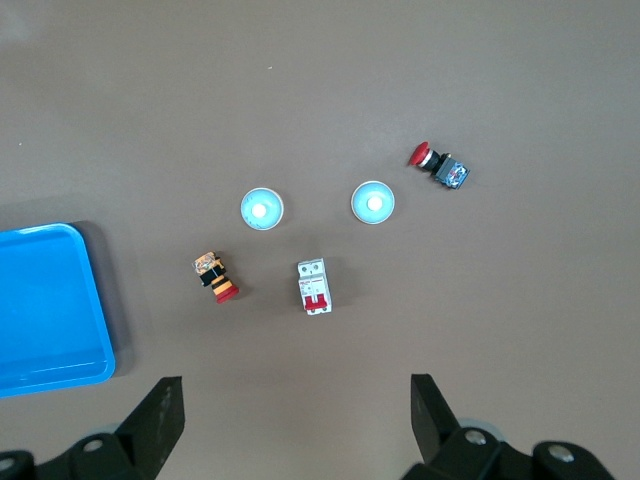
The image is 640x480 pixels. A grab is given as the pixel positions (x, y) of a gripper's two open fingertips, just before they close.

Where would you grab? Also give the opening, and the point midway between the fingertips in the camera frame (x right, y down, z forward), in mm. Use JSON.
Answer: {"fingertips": [[426, 182], [448, 148]], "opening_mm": 58, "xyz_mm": [169, -111, 564]}

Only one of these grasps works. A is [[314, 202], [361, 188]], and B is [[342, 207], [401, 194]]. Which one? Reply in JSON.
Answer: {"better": "B", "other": "finger_hits_object"}

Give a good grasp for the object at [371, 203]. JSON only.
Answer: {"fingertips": [[357, 225], [387, 178]]}

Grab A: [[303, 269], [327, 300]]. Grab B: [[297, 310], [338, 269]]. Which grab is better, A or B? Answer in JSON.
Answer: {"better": "B", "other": "too_narrow"}

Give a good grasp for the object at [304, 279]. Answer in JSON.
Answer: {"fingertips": [[296, 288], [334, 280]]}

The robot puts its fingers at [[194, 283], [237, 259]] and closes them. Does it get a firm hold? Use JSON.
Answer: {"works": true}

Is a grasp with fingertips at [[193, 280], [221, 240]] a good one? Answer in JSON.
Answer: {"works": true}

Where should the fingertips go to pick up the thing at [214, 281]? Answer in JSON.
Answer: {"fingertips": [[202, 251], [240, 294]]}

